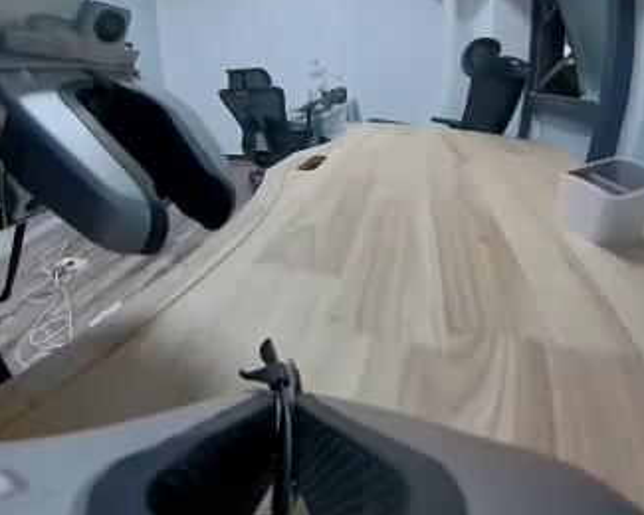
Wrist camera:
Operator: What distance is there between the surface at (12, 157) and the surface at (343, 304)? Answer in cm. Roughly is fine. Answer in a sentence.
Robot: A string stretched from the surface at (12, 157) to the surface at (343, 304) would measure 20cm.
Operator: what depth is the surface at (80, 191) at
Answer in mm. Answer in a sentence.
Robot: In camera coordinates, the surface at (80, 191) has a depth of 72mm.
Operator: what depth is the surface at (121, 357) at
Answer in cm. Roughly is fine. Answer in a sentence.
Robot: From where the picture was taken, the surface at (121, 357) is about 16cm away.
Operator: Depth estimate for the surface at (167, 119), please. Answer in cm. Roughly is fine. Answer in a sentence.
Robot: The surface at (167, 119) lies at roughly 13cm from the camera.
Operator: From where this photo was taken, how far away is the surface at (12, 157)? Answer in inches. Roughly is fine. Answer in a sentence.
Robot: Seen from the camera, the surface at (12, 157) lies at a depth of 3in.
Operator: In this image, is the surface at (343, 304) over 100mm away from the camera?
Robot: yes
